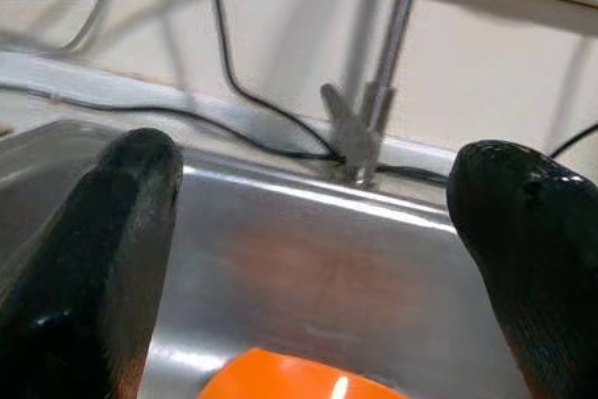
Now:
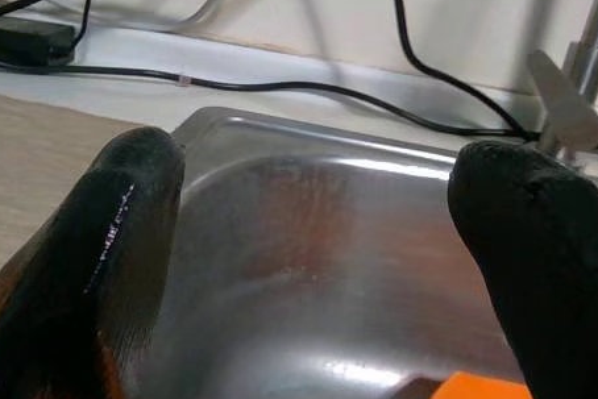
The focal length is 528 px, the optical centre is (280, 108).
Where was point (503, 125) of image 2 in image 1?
[324, 150]
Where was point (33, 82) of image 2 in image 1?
out of view
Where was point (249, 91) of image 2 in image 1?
[111, 111]
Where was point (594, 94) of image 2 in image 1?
[383, 123]
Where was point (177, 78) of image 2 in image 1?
[49, 96]
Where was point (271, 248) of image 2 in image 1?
hidden
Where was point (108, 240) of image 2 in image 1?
on the gripper
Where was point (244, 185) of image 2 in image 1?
[79, 178]
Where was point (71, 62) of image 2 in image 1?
out of view
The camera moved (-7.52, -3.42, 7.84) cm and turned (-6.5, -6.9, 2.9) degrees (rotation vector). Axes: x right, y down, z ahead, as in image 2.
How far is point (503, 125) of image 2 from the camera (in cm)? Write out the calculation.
In image 1: (324, 150)
Lens distortion: small
With the camera's turn undone = (324, 150) rotated by (6.5, 6.9, -2.9) degrees = (389, 86)
Parallax in x = 389 - 503 = -114 px
Pixels from centre = 389 - 280 = 109 px
Depth = (focal length · move right - pixels from centre · move ahead) / parallax = (528 · (-7.52) - 109 · 7.84) / (-114) = (-3970.56 - 854.56) / (-114) = -4825.12 / (-114) = 42.3 cm
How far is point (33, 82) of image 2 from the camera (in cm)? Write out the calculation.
In image 1: out of view, so can't triangulate
Depth by eye ≈ 40.7 cm
